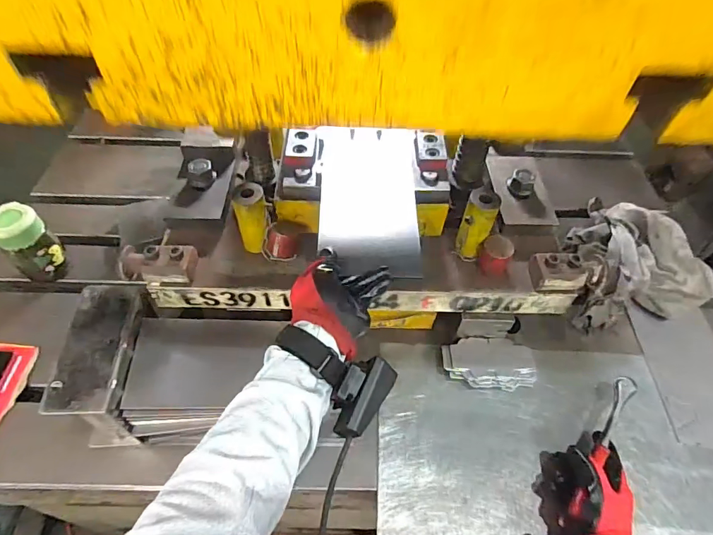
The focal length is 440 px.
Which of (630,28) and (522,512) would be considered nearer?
(630,28)

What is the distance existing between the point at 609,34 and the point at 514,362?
21.14 inches

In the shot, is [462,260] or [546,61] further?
[462,260]

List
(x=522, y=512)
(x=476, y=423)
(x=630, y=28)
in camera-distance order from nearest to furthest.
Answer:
1. (x=630, y=28)
2. (x=522, y=512)
3. (x=476, y=423)

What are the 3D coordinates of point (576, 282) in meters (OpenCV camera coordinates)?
(0.290, 0.020, 0.575)

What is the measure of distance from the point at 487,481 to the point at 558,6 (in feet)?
1.799

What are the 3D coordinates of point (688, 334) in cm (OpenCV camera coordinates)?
(53.4, 10.8, 70.3)

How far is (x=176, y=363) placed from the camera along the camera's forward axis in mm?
556

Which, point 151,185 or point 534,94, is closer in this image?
point 534,94

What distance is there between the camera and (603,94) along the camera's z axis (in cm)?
21.8

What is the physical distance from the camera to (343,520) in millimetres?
1179

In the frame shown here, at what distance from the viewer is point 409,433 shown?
23.50 inches

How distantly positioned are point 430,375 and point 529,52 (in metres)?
0.515

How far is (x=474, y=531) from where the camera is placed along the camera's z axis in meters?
0.533

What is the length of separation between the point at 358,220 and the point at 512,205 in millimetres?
261

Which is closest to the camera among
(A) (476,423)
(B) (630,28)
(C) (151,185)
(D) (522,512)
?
(B) (630,28)

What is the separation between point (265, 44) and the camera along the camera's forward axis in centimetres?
20.0

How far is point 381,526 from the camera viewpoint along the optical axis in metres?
0.533

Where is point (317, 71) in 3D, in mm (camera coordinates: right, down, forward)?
(-19, -94, 210)

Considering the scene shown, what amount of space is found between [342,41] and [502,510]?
567 mm

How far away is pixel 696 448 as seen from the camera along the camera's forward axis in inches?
23.66

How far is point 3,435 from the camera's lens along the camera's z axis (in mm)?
749

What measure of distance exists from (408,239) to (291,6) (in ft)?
1.194
